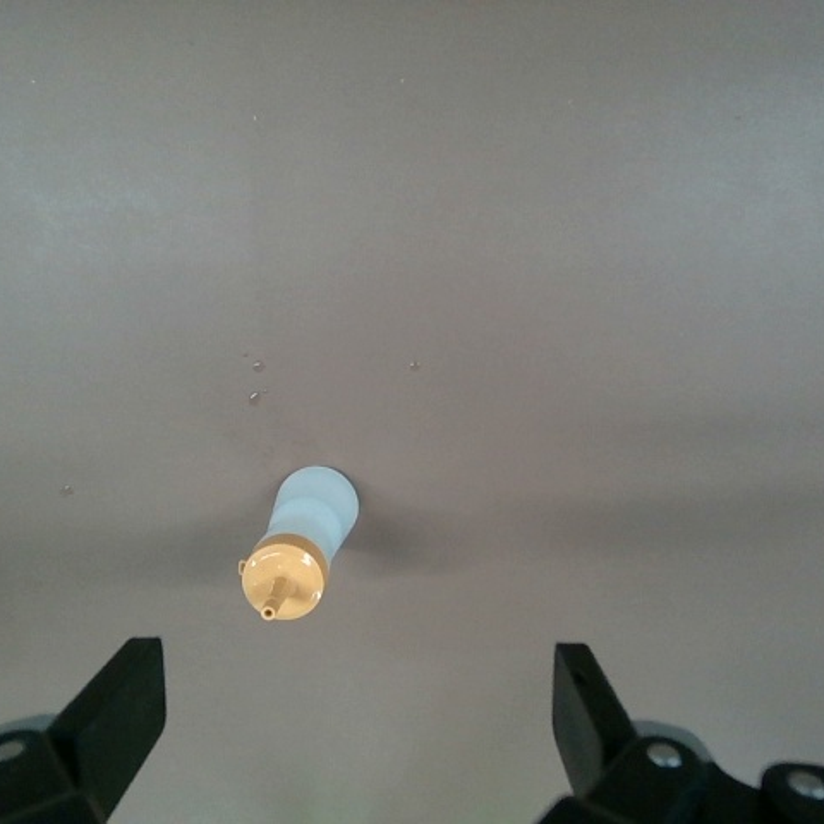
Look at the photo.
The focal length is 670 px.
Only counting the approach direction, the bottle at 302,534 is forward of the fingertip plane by 26 centimetres.
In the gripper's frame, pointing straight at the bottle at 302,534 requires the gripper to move down.
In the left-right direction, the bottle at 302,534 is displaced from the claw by 5 centimetres left.
